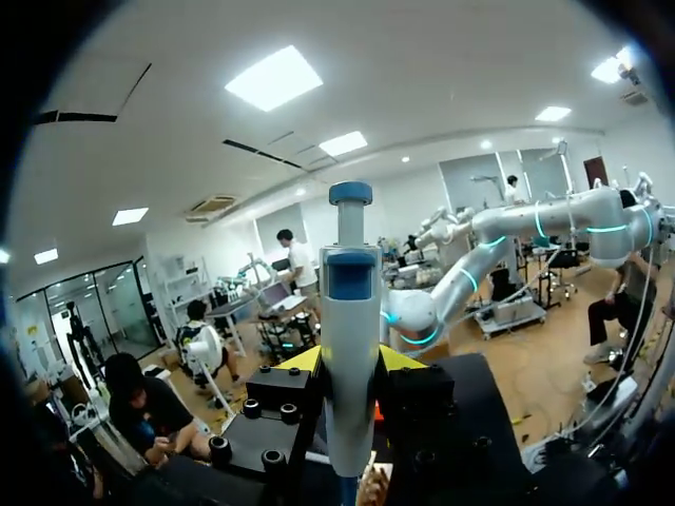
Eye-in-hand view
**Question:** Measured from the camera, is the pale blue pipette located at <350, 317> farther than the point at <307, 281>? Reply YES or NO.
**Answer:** NO

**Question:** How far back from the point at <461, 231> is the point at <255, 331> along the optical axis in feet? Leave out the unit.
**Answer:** 7

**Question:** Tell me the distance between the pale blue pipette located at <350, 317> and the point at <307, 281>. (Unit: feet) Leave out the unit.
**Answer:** 10

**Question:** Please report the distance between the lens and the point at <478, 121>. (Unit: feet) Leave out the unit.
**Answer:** 9

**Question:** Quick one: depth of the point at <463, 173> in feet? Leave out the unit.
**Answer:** 15

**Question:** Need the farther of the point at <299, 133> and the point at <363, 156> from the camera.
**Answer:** point at <363, 156>

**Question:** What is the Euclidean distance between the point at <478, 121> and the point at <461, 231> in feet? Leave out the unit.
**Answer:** 8

